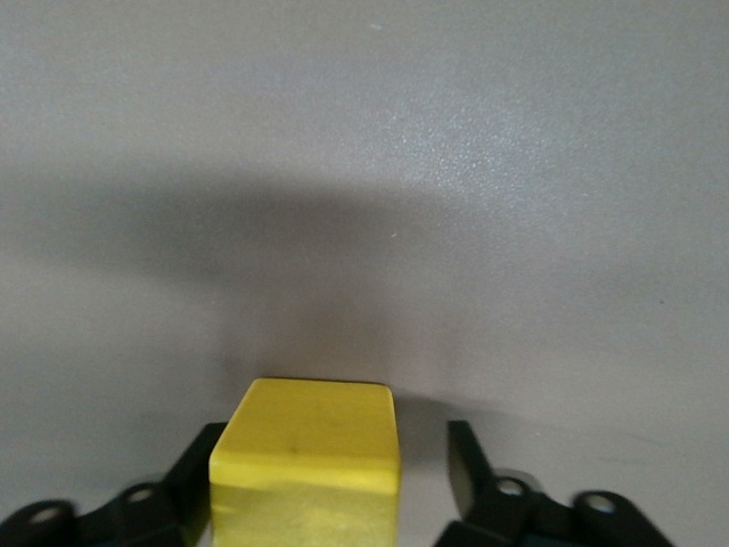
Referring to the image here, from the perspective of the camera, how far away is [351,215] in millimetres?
144

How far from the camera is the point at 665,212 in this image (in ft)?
0.47

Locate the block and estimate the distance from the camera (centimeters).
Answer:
(306, 470), 11.1 centimeters

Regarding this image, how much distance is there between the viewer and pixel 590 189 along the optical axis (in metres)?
0.14

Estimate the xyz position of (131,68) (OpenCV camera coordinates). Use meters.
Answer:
(-0.073, -0.064, 0.136)

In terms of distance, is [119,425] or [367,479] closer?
[367,479]

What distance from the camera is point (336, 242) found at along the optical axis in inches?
5.75

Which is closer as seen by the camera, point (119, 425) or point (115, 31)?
point (115, 31)

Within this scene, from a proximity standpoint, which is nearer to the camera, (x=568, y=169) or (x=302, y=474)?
(x=302, y=474)

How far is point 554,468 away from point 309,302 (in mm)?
109

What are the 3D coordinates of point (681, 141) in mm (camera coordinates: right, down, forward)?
(101, -43, 140)

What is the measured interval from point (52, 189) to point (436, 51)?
131 millimetres

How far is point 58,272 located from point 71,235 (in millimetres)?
14

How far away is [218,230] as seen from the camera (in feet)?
0.48

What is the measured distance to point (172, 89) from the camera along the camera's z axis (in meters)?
0.14

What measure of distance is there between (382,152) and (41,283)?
0.12 meters

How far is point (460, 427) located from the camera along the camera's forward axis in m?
0.14

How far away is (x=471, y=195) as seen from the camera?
14.3 cm
